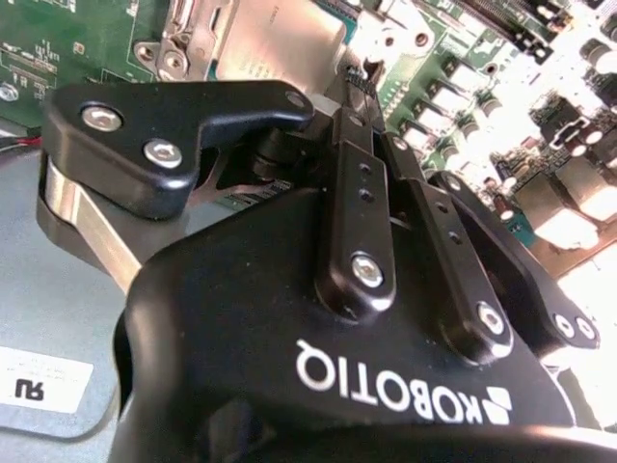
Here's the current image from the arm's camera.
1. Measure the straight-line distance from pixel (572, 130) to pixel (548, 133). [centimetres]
0.9
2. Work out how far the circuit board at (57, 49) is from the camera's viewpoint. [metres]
0.154
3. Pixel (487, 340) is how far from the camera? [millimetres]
63
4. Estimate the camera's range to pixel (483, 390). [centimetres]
6.2
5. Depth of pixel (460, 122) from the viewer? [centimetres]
17.0
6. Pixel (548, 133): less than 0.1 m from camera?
no
